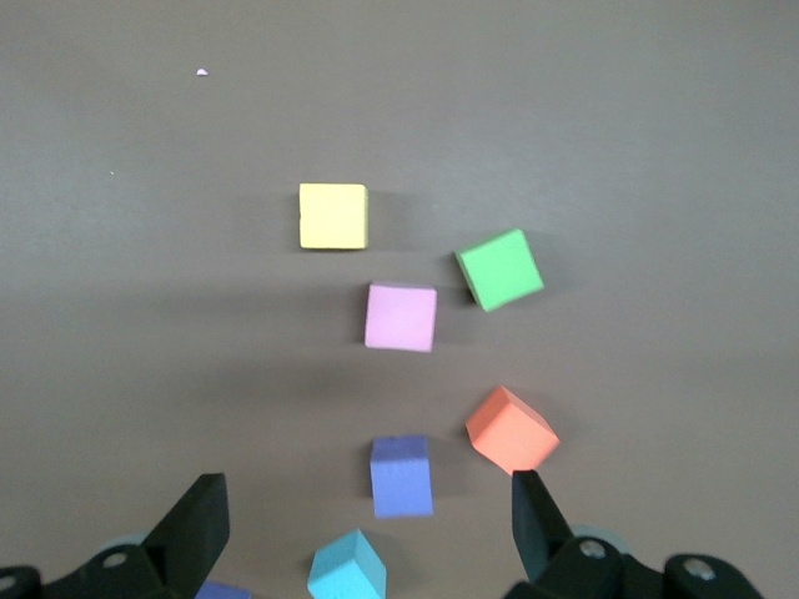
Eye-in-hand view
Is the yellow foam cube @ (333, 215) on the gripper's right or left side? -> left
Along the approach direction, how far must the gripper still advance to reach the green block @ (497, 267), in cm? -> 29.2
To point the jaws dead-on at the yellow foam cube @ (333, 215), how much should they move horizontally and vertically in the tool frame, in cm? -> left by 4.8, then up by 10.5
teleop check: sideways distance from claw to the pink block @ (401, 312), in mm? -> right by 13
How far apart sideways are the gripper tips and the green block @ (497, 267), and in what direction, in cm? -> right by 10.2
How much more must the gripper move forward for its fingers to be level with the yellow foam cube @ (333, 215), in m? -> 0.286
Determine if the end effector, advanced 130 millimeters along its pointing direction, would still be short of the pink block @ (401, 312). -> yes
